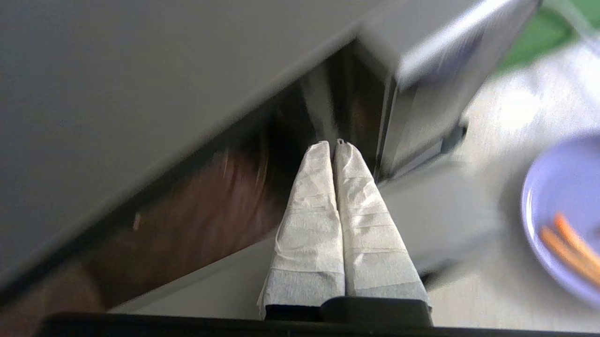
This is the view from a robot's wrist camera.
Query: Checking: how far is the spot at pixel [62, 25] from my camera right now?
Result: 163 millimeters
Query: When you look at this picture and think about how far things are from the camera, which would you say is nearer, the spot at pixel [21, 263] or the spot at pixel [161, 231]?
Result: The spot at pixel [21, 263]
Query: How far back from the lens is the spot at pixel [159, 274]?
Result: 362 millimeters
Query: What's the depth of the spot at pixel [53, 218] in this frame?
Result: 131 millimeters
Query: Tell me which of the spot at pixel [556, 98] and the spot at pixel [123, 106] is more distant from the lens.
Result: The spot at pixel [556, 98]
